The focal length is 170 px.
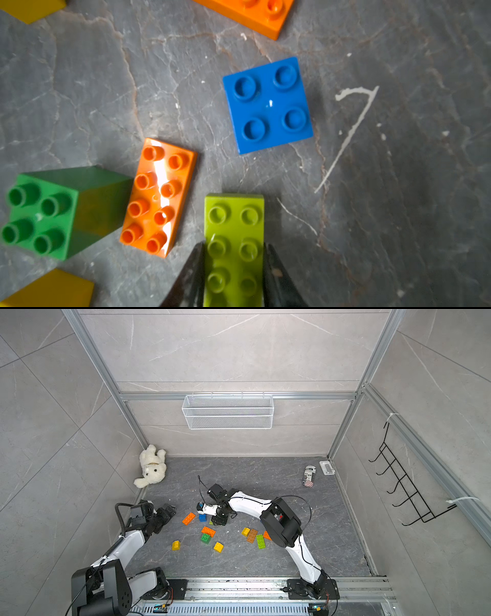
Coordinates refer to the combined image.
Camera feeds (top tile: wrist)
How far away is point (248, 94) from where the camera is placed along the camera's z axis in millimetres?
70

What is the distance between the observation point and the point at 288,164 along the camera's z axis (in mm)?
106

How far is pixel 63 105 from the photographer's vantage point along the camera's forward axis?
0.380ft

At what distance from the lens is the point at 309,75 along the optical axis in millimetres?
103

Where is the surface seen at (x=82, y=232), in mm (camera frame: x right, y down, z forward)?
(-78, 37, 87)

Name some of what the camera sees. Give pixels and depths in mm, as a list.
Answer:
- blue square brick [267,105]: 72 mm
- orange oblong brick [159,196]: 105 mm
- blurred green cube brick [53,209]: 80 mm
- lime-green oblong studded plastic brick [234,224]: 86 mm
- dark grey stone-patterned tabletop [398,159]: 101 mm

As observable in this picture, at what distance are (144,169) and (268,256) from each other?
8.3cm

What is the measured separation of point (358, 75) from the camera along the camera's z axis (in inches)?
3.99

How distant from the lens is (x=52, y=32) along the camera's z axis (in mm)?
115

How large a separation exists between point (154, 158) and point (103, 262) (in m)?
0.082

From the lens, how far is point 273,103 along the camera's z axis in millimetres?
71

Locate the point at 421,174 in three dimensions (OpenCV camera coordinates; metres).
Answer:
(0.108, 0.011, 0.100)

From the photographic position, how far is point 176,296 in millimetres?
62

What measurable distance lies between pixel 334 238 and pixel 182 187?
97 millimetres

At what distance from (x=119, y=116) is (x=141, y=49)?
0.043 meters
